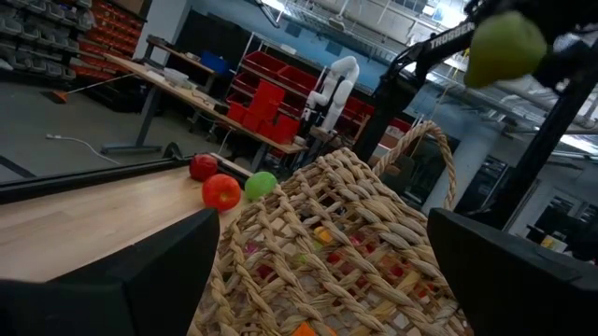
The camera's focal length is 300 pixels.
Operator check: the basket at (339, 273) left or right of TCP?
Right
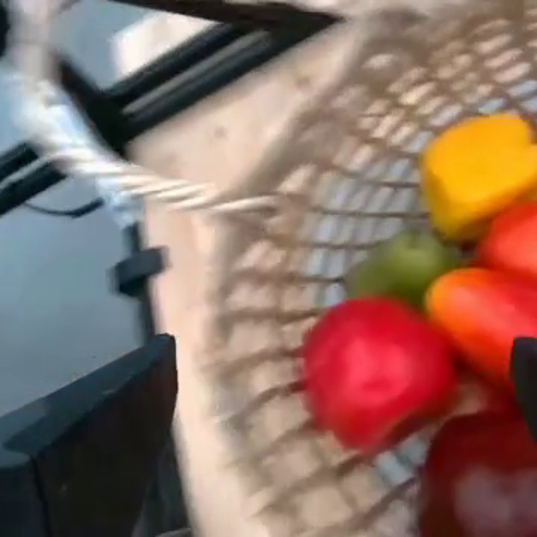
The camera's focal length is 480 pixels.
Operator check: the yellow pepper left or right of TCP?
Right
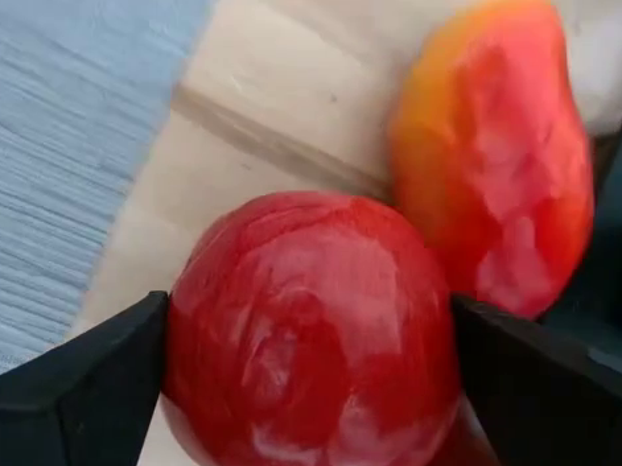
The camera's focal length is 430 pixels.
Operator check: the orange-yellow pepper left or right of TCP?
Right
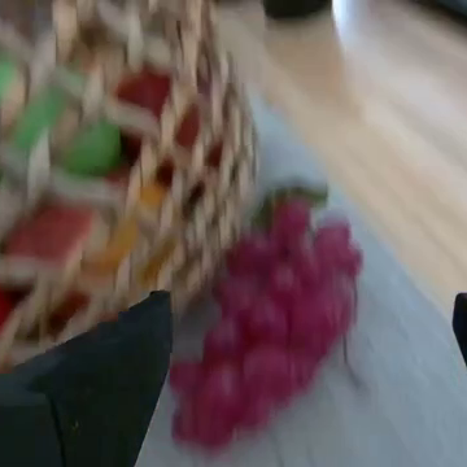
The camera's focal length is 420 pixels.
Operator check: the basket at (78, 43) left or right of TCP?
Left
